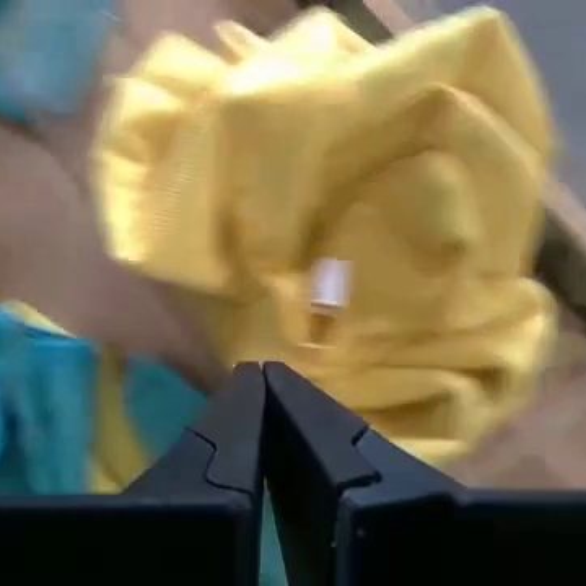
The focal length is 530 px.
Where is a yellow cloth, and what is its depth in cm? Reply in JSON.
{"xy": [310, 147], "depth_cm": 19.5}
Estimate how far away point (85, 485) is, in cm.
25.4
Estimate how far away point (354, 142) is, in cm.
19.5
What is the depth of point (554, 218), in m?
0.274
